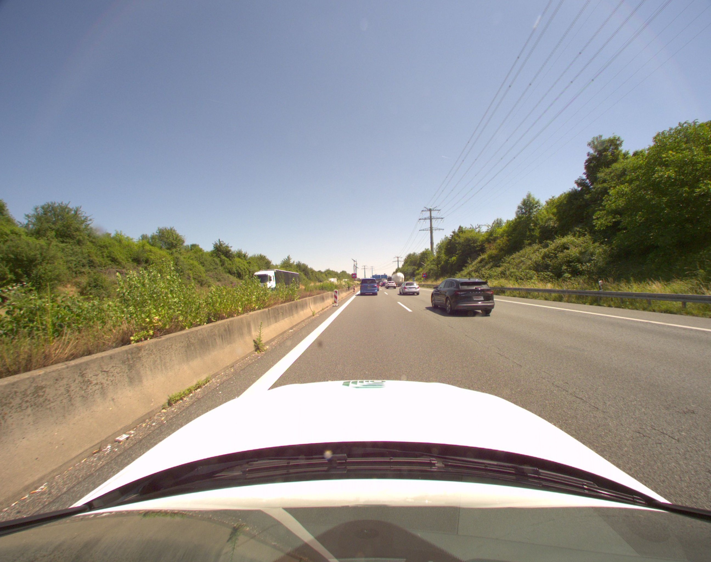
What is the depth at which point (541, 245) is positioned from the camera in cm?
3167

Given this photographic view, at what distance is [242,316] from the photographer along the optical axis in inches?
227

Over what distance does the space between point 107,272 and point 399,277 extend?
5657cm

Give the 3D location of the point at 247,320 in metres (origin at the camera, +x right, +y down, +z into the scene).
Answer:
(-2.52, 0.90, 5.93)

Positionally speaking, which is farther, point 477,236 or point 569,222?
point 477,236

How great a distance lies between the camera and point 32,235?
24421 mm

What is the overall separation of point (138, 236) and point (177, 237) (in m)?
5.42

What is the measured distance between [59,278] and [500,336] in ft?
102

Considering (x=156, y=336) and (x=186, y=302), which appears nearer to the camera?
(x=156, y=336)

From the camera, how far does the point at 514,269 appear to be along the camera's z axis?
106ft

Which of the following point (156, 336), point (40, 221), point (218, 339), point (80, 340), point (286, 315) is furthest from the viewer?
point (40, 221)

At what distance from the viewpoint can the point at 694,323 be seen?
8.40 m

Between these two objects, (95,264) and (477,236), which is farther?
(477,236)

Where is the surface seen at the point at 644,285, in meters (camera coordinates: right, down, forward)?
(13.69, 0.30, 12.84)

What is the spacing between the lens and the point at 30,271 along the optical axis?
62.9 ft

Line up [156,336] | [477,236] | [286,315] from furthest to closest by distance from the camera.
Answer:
[477,236] > [286,315] > [156,336]

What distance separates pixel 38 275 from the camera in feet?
63.4

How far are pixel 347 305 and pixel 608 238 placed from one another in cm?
2192

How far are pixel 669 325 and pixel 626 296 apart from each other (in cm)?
656

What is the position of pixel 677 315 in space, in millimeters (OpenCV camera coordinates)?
(12211, 1362, 10241)

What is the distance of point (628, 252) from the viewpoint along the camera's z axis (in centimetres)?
1998

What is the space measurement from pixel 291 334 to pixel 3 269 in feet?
79.8

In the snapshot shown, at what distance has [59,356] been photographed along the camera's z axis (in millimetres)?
2450
